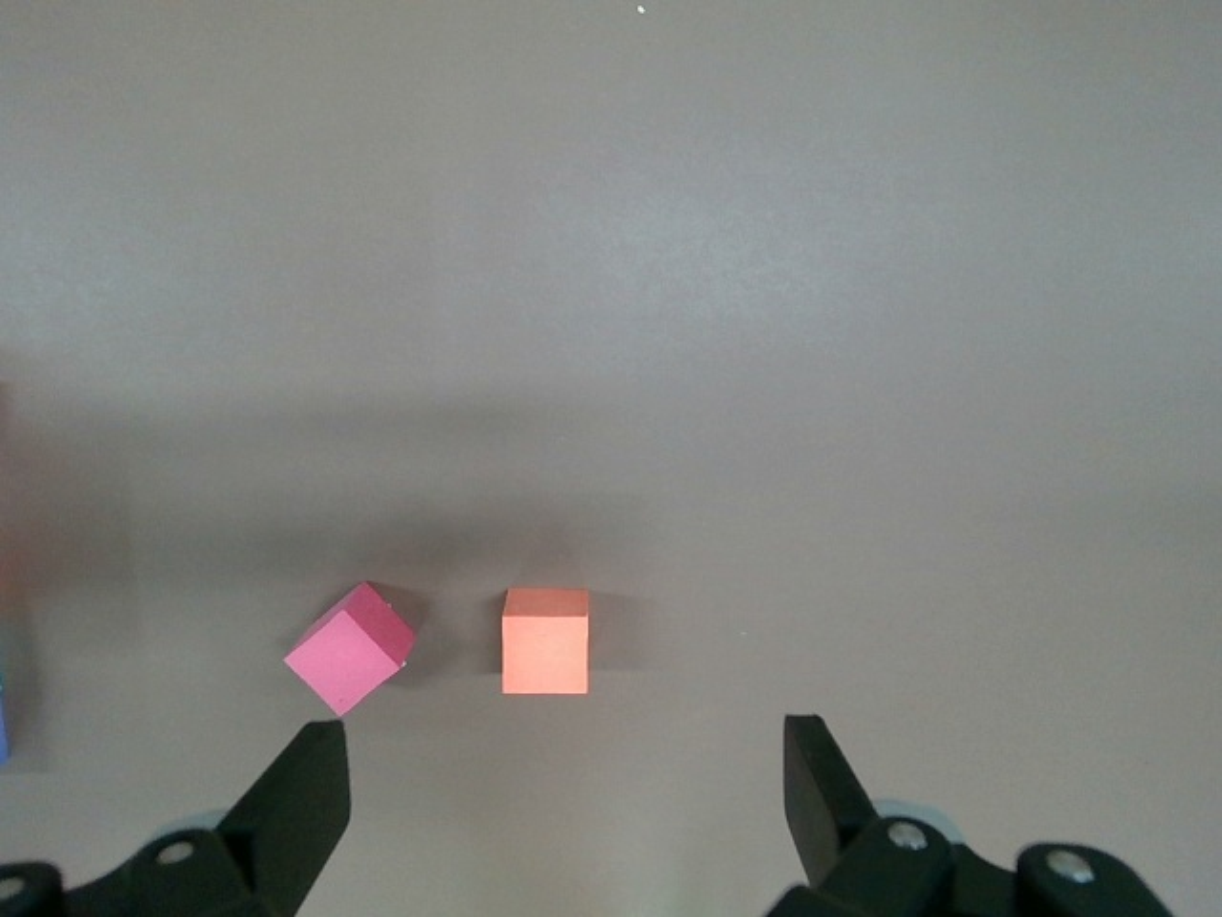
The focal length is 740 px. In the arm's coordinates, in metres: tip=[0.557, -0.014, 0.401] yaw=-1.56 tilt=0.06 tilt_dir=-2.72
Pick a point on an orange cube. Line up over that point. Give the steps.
Orange cube: at (548, 640)
Going straight down, the gripper lands at: (582, 449)
Gap right in the image ≈ -0.026 m
Gap up in the image ≈ -0.130 m
Image right, in the arm's axes = (cos(yaw), sin(yaw)) = (cos(-1.56), sin(-1.56)) = (0.011, -1.000)
Image up, in the arm's axes = (-sin(yaw), cos(yaw)) = (1.000, 0.011)
Move = gap right × image right + gap up × image up = -0.026 × (0.011, -1.000) + (-0.130) × (1.000, 0.011) = (-0.130, 0.025) m
New position = tip + move = (0.557, -0.014) + (-0.130, 0.025) = (0.427, 0.011) m
Length of the move = √((-0.130)² + 0.025²) = 0.132 m
Lined up before moving (within 0.02 m)? 0.132 ≥ 0.02, so no
